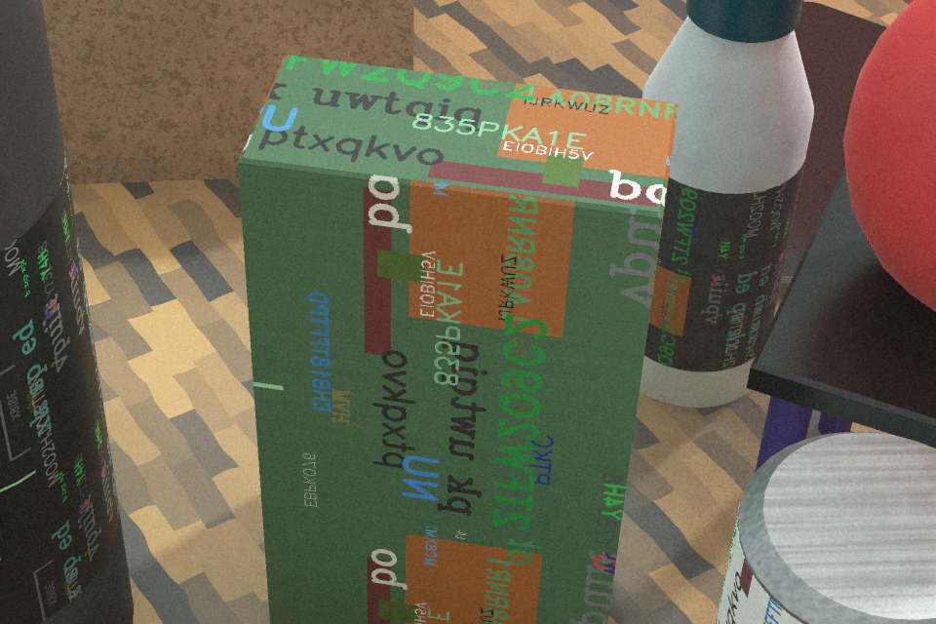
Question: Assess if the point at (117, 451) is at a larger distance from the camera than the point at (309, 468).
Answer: Yes

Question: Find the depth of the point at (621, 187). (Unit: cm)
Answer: 35.4 cm

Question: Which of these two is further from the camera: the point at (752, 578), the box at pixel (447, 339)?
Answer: The box at pixel (447, 339)

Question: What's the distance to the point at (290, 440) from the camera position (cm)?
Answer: 41.0 cm

